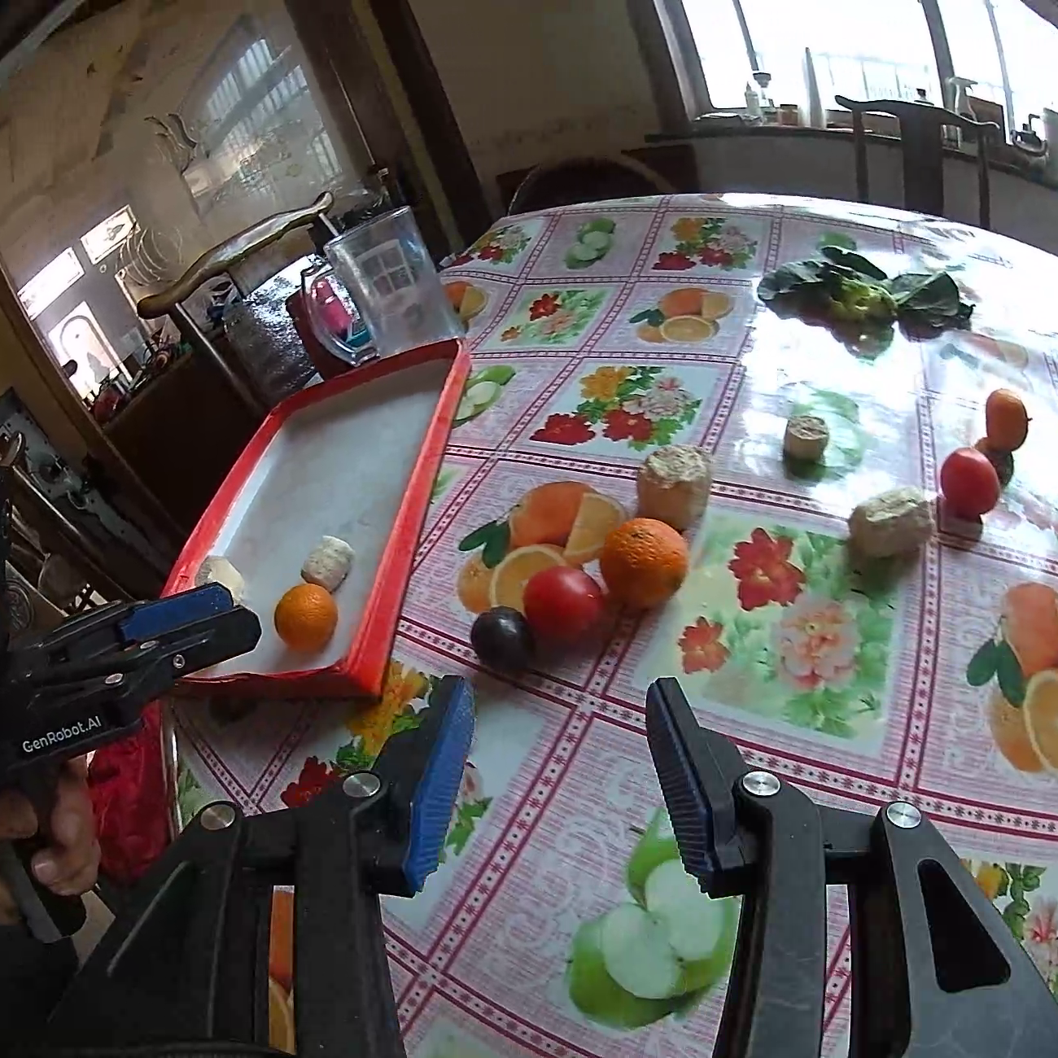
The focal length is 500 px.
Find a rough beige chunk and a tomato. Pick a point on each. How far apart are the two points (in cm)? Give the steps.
Rough beige chunk: pixel (675, 475), depth ≈ 21.4 cm
Tomato: pixel (970, 483), depth ≈ 17.0 cm
Gap across the image ≈ 13.8 cm
Depth gap = 21.4 - 17.0 = 4.4 cm
Straight-line distance = √(gap across the image² + depth gap²) = √(13.8² + 4.4²) = 14.5 cm
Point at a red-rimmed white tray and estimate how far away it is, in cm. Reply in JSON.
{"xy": [346, 456], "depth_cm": 35.9}
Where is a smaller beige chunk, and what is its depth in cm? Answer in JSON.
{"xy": [893, 523], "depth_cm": 17.1}
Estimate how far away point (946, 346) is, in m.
0.255
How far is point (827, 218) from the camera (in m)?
0.356
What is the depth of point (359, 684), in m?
0.197
